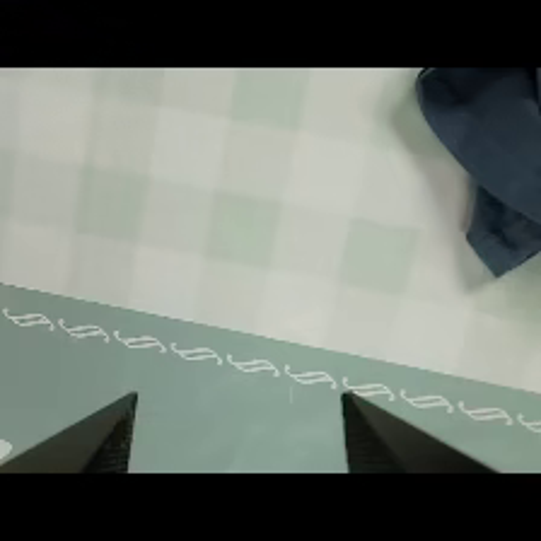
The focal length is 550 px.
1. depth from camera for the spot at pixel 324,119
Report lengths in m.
0.314 m
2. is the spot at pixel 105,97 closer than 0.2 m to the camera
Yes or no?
no
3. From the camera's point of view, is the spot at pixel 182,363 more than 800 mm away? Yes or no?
no
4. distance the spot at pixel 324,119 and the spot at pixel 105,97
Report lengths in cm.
12.7 cm
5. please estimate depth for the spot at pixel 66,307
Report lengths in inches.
13.7 in
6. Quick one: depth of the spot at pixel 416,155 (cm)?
31.4 cm
